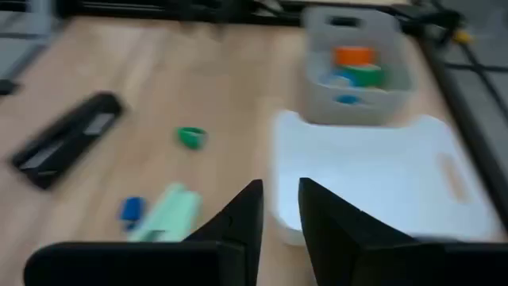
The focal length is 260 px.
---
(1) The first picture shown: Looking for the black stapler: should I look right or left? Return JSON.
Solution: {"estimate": "left"}
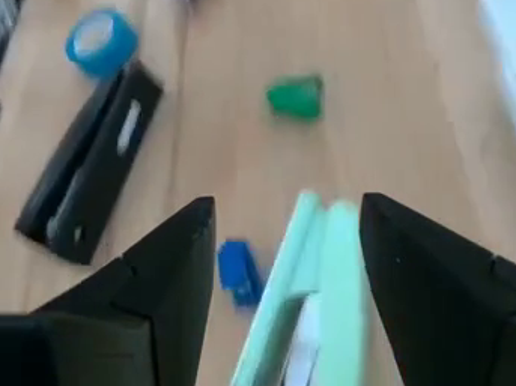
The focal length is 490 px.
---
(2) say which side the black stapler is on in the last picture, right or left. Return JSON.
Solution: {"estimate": "left"}
